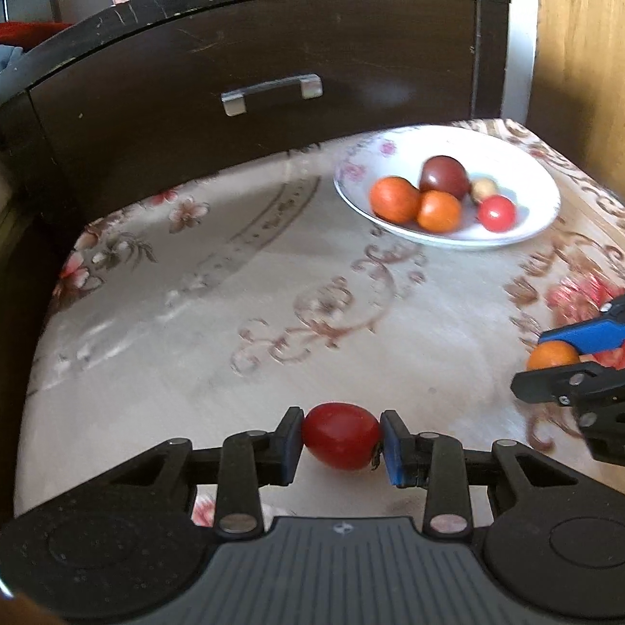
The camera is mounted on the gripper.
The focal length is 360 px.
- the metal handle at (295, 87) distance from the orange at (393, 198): 15.9 centimeters.
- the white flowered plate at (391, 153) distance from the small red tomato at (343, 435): 27.9 centimeters.
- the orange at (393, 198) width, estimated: 3.6 centimeters.
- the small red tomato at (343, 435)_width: 3.2 centimeters.
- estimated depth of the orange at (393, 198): 22.9 centimeters.
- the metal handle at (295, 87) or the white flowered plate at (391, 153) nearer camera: The metal handle.
